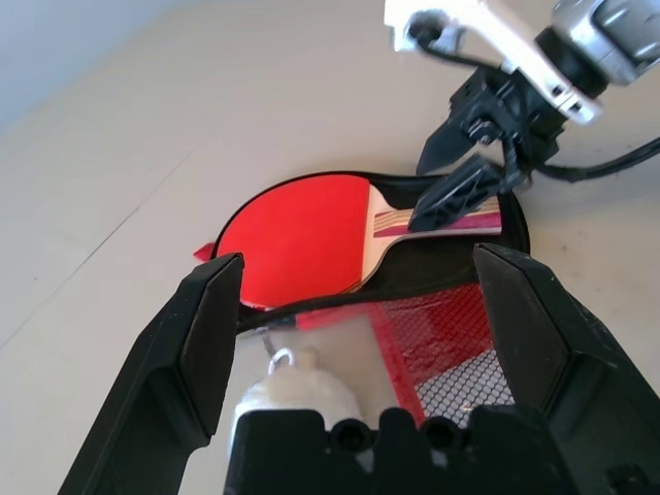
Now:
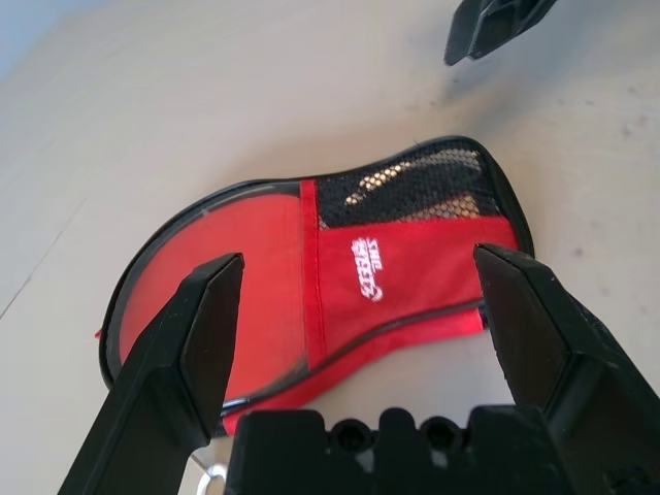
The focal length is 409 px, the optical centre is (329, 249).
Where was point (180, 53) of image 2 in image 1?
[281, 45]
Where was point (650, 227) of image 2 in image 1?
out of view
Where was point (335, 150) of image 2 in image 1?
[413, 156]
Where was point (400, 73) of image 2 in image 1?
hidden
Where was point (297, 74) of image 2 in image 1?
[387, 85]
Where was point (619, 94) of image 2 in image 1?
out of view
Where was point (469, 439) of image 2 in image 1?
on the gripper
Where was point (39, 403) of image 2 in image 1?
[138, 312]
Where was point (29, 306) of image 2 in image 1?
[131, 236]
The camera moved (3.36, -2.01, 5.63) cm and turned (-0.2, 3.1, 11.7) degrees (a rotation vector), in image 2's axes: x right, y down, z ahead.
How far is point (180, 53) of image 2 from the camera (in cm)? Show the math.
Match in image 1: (281, 45)
Lens distortion: small
Corrected for the turn = (281, 45) rotated by (0.2, -3.1, -11.7) degrees = (217, 57)
Disparity in x = 217 - 180 = 37 px
Pixels from centre = 217 - 329 = -112 px
Depth = (focal length · move right - pixels from centre · move ahead) / disparity = (409 · 3.36 - (-112) · 5.63) / 37 = (1374.24 - (-630.56)) / 37 = 2004.8 / 37 = 54.2 cm
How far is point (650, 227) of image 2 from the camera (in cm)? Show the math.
Match in image 1: out of view, so can't triangulate
Estimated depth ≈ 20.9 cm
